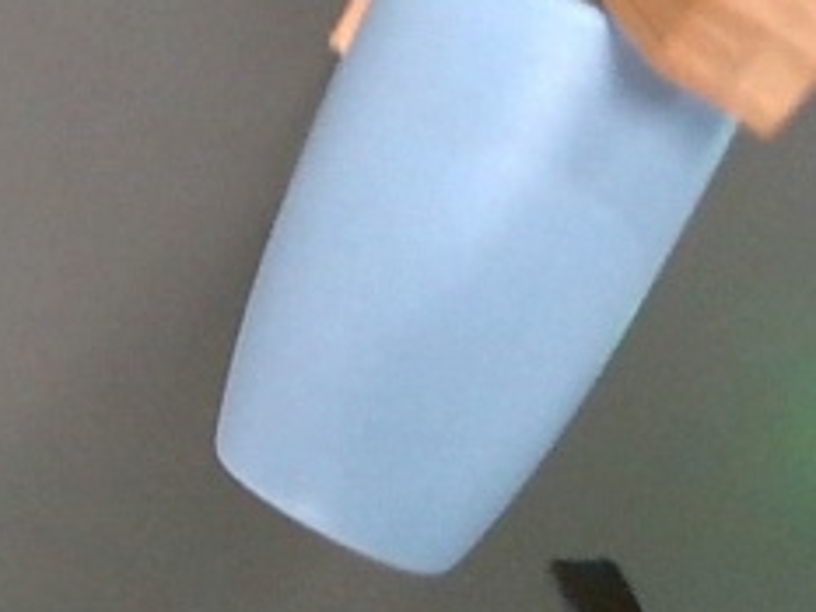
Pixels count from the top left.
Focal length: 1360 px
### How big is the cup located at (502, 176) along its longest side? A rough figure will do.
0.11m

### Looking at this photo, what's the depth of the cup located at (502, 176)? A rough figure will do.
0.24m

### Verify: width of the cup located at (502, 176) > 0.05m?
yes

